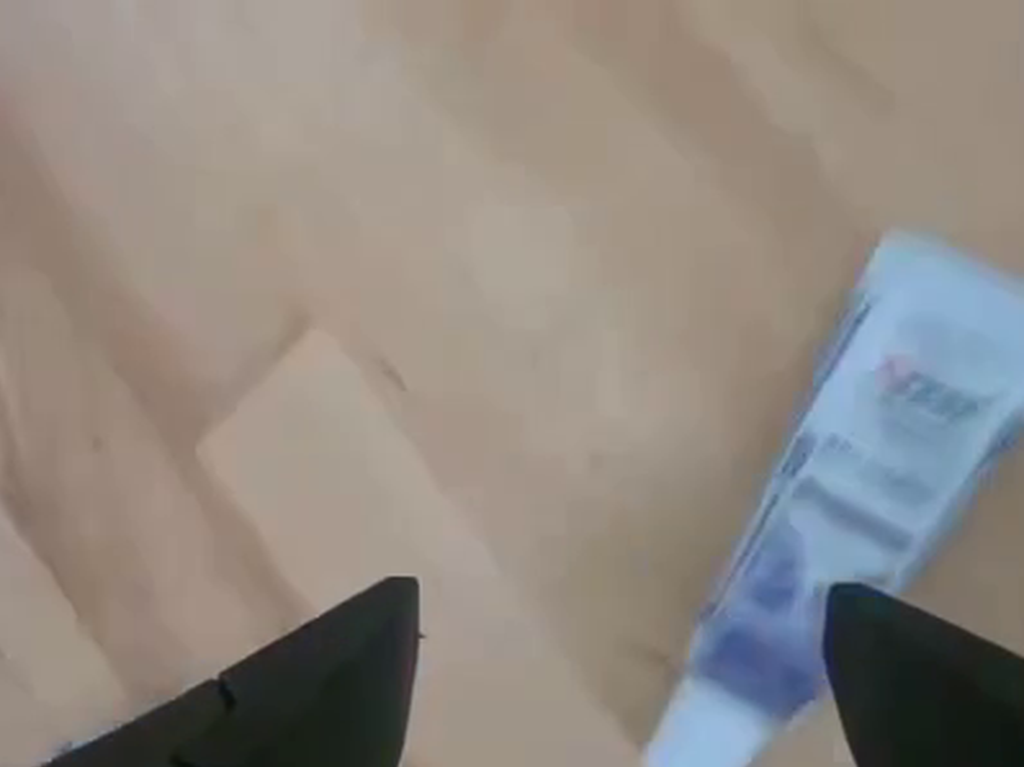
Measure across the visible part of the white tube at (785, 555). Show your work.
Real size ≈ 9.4 cm
Endpoints: (656, 725), (1001, 273)
Apparent size = √((1001 - 656)² + (725 - 273)²) = 569 px
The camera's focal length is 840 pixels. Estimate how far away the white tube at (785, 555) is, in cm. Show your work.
Depth = focal length · real size / apparent size = 840 · 9.4 / 569 = 13.9 cm
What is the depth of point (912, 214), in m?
0.143
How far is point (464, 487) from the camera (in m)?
0.166
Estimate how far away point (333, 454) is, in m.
0.174
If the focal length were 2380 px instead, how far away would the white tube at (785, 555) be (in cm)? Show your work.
Depth = focal length · real size / apparent size = 2380 · 9.4 / 569 = 39.3 cm
